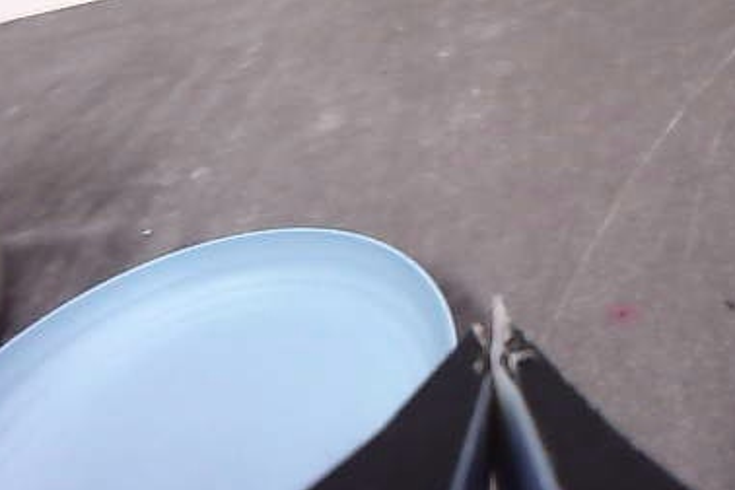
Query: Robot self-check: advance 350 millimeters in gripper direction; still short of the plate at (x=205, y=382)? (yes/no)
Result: No.
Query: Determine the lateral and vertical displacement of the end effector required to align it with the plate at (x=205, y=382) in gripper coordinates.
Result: Left 4.2 inches; down 4.5 inches.
